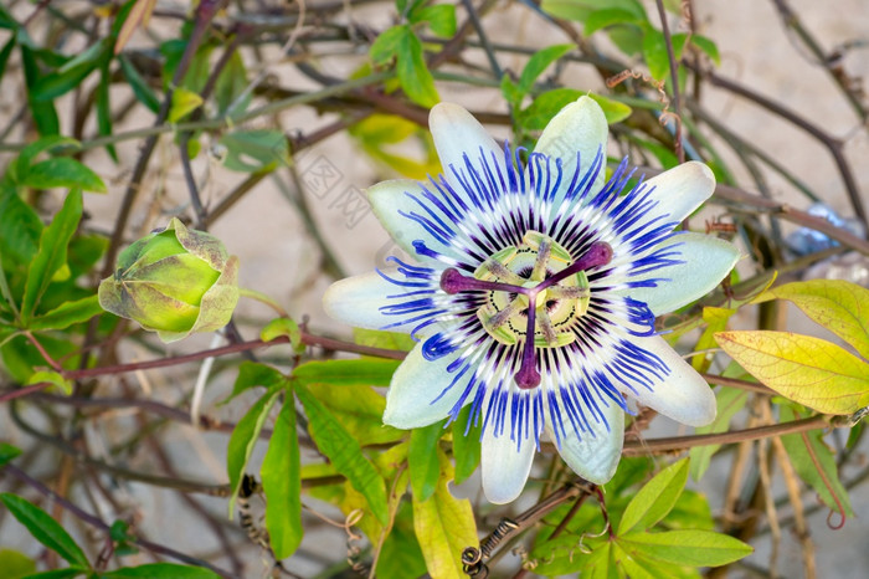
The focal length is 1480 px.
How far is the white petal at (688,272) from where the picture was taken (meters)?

Roughly 0.283 m from the viewpoint.

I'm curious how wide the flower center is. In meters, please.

roughly 0.022 m

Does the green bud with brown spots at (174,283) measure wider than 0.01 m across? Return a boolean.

True

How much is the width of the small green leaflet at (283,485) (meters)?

Somewhere near 0.008 m.

